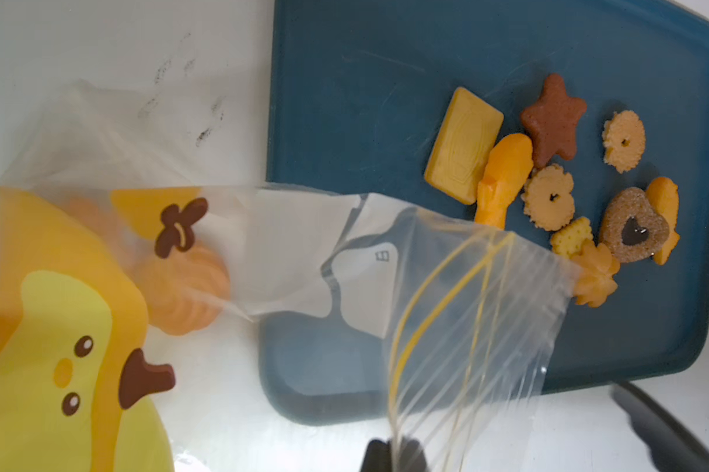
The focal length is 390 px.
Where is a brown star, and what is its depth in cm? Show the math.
Position in the image: (550, 119)
Edge pixels: (544, 81), (567, 159)
Size in pixels = √((567 − 544)² + (159 − 81)²) = 81 px
Physical size ≈ 4.8 cm
Depth = focal length × physical size ÷ size in pixels = 390 × 4.8 ÷ 81 = 23.1 cm
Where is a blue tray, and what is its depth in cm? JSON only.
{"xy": [425, 0], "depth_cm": 21.8}
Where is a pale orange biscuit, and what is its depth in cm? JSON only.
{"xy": [624, 131], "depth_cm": 27.6}
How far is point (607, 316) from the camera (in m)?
0.301
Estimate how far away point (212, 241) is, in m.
0.181
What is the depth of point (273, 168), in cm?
19.2
